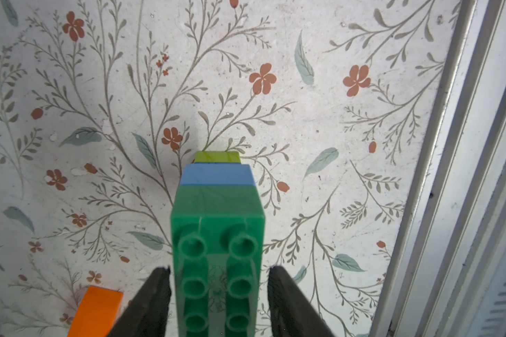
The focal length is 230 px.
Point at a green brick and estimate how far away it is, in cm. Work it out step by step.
Position in the image: (218, 327)
Edge pixels: (174, 271), (260, 271)
Span in pixels = 260 - 174 = 86 px
Physical span ≈ 2.8 cm
Distance from the camera = focal length × physical span / span in pixels = 230 × 2.8 / 86 = 7.5 cm
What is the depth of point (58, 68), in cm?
14.7
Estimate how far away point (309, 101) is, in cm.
15.6
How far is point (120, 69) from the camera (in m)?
0.15
